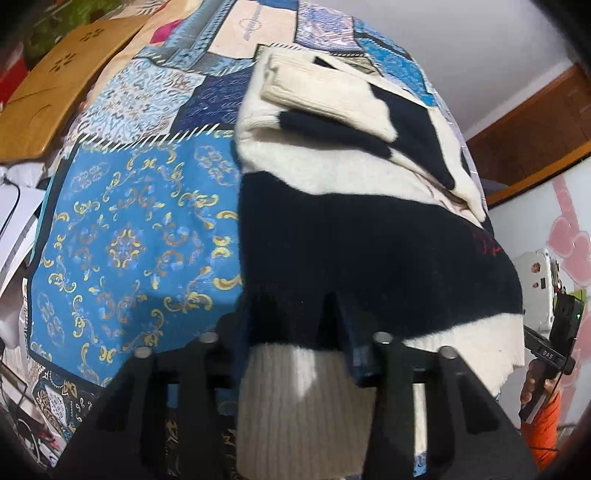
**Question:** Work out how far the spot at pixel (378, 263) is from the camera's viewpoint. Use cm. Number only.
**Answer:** 13.1

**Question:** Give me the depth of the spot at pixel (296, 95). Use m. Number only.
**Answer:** 0.159

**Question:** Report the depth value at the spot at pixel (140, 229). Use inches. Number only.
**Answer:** 5.5

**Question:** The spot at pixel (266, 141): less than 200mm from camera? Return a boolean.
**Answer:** True

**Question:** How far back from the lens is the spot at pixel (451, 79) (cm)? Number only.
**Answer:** 115.9

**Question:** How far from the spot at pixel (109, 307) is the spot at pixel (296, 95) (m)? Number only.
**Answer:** 0.214

